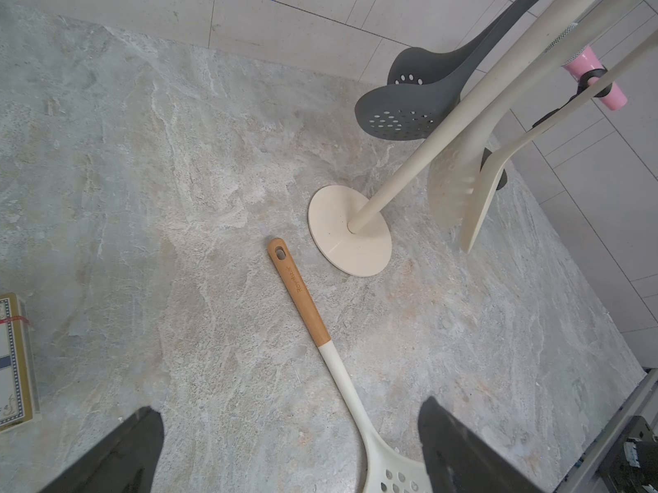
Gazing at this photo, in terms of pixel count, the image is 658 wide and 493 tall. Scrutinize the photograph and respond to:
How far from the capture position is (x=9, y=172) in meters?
0.22

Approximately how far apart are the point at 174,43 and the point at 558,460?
77.8 centimetres

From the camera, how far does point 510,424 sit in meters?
0.40

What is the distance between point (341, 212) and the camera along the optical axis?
40.4 centimetres

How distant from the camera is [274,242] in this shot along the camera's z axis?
31.0 cm

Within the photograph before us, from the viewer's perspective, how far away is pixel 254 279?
11.66 inches

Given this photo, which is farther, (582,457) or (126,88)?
(582,457)

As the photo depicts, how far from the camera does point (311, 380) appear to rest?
28.2 centimetres

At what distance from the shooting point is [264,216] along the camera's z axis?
338 mm

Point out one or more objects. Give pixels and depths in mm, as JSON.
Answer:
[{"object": "wood-handled cream slotted spoon", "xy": [304, 298], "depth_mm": 299}]

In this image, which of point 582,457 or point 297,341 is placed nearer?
point 297,341

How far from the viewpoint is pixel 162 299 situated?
0.24 metres

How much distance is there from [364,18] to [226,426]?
0.62m

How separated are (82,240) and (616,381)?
0.89 m

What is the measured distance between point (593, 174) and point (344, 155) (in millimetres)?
650

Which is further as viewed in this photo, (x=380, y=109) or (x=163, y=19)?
(x=163, y=19)

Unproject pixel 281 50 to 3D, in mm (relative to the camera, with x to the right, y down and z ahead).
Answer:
(-88, -327, 499)

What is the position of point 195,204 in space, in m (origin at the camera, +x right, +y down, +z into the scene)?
(-0.152, -0.044, 0.297)
